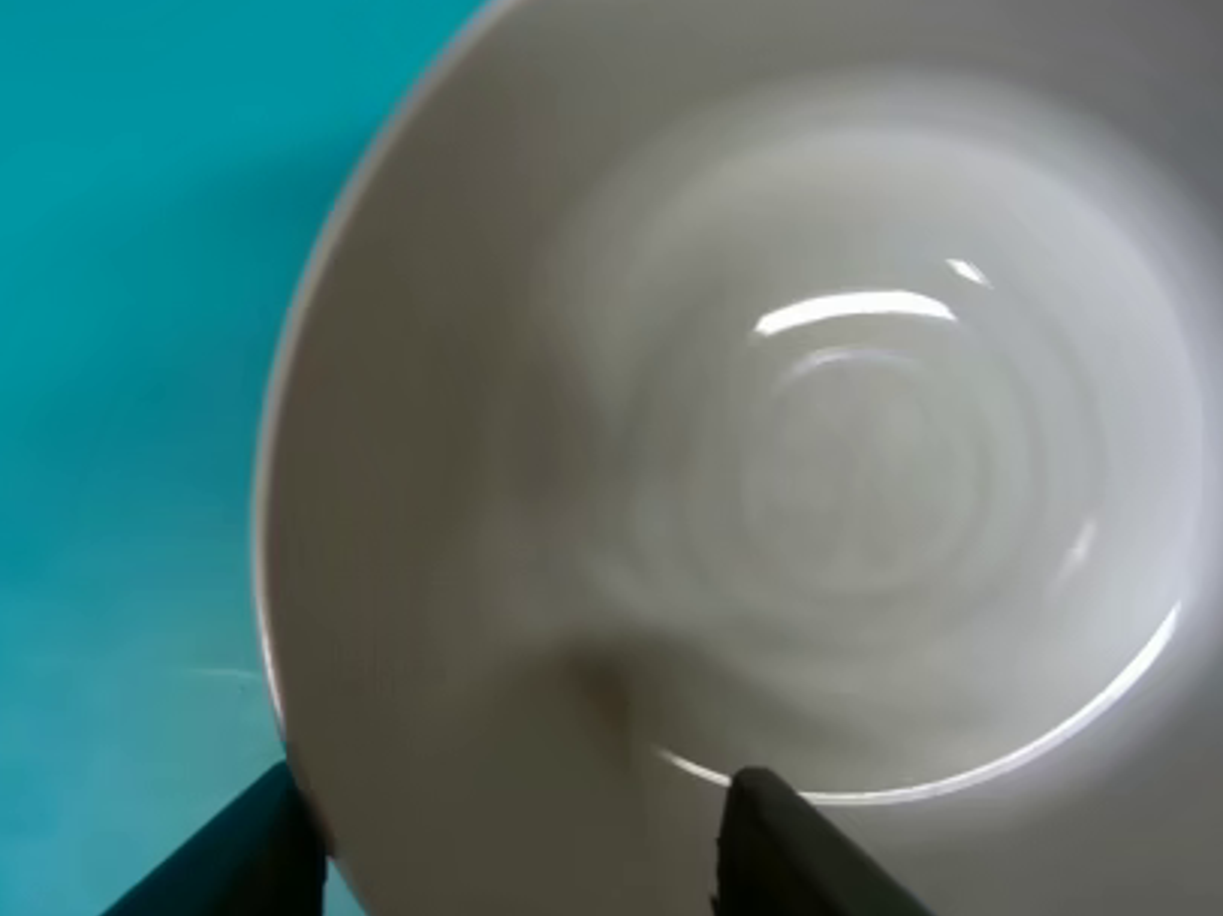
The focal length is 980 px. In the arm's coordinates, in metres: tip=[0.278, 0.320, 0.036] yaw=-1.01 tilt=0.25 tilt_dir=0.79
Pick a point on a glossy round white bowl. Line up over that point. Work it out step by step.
Glossy round white bowl: pixel (860, 465)
Spot straight below the gripper: (522, 773)
Offset right in the picture ≈ 0.040 m
Offset up in the picture ≈ 0.029 m
Picture right, in the arm's axes = (cos(yaw), sin(yaw)) = (cos(-1.01), sin(-1.01)) = (0.532, -0.847)
Picture up, in the arm's axes = (-sin(yaw), cos(yaw)) = (0.847, 0.532)
Move = offset right * picture right + offset up * picture up = 0.040 * (0.532, -0.847) + 0.029 * (0.847, 0.532) = (0.046, -0.018) m
New position = tip + move = (0.278, 0.320) + (0.046, -0.018) = (0.324, 0.302) m
Distance to move = sqrt(0.046^2 + (-0.018)^2) = 0.049 m
Lined up before the move (within 0.02 m)? 0.049 >= 0.02, so no
